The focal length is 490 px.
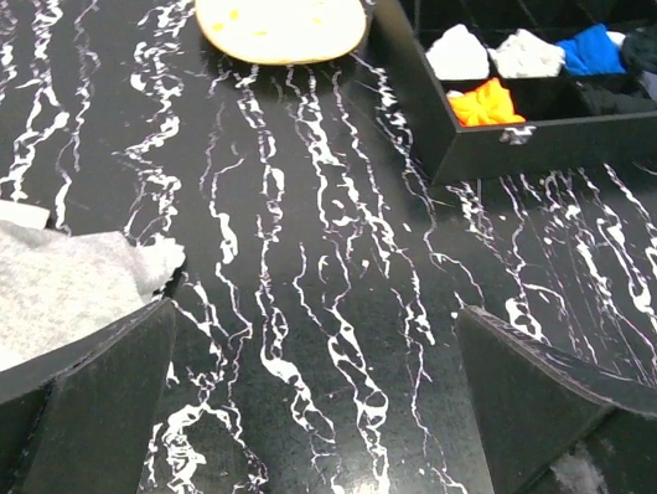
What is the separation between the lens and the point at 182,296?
0.399m

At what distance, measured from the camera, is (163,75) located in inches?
20.67

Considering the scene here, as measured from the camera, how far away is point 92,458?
0.311ft

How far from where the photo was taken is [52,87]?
49.6 cm

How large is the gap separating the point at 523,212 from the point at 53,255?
420 mm

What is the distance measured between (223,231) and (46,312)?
6.57 inches

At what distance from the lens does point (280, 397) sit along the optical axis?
14.45 inches

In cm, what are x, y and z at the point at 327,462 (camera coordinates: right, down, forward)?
(-0.1, 15.6, 34.8)

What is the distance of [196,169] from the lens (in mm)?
466

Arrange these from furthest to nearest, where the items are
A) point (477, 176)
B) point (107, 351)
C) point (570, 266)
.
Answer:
point (477, 176) > point (570, 266) > point (107, 351)

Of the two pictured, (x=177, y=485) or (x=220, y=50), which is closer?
(x=177, y=485)

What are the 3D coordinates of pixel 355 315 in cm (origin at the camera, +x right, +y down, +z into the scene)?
(2.2, 5.8, 40.9)

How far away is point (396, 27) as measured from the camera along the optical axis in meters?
0.523

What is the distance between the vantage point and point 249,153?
1.590 ft

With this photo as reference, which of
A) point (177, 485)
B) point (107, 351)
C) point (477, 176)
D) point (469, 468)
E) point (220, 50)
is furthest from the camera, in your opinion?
point (220, 50)

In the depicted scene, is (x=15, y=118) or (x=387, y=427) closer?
(x=387, y=427)

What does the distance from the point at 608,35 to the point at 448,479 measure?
0.512 meters

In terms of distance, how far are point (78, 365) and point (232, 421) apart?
0.286 meters

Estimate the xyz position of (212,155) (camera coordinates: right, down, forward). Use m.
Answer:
(-0.115, -0.090, 0.477)

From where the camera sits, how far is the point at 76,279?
311mm

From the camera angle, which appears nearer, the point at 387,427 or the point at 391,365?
the point at 387,427

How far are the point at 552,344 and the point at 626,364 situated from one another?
68mm

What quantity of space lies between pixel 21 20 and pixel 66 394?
2.020ft
